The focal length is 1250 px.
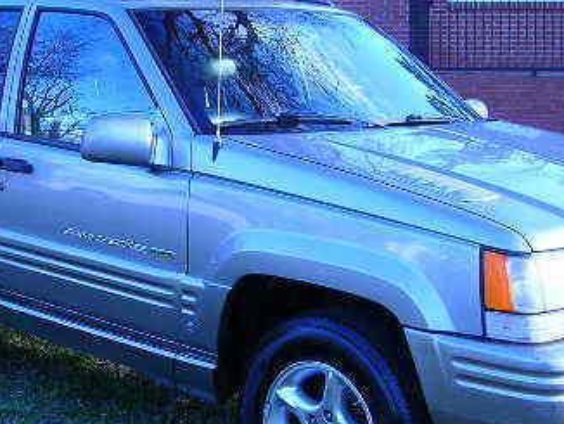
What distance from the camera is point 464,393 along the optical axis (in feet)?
12.4

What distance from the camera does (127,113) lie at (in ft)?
16.1

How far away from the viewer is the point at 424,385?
153 inches

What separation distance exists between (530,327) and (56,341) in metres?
2.37

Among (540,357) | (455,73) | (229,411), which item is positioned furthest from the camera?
(455,73)

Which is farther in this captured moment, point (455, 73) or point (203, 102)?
point (455, 73)

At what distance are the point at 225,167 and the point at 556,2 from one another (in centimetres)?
1224

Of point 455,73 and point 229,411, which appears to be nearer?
point 229,411

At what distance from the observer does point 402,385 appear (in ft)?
13.2

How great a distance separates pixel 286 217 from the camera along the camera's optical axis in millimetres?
4255

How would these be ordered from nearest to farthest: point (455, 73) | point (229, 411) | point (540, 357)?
point (540, 357)
point (229, 411)
point (455, 73)

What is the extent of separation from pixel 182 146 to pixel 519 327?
4.99ft

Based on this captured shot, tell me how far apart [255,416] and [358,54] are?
6.23ft

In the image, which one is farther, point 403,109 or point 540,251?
point 403,109

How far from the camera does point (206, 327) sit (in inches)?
179

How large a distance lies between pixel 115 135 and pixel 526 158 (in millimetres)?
1522

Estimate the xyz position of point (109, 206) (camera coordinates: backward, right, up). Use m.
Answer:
(-4.86, -0.67, 0.02)

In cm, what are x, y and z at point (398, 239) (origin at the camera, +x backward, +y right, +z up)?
(-394, 37, -9)

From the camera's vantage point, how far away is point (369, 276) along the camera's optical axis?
398 cm

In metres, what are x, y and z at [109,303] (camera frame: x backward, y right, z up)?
(-4.92, -0.68, -0.36)

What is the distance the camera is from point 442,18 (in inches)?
636

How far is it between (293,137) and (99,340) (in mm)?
1176

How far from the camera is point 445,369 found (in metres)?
3.81
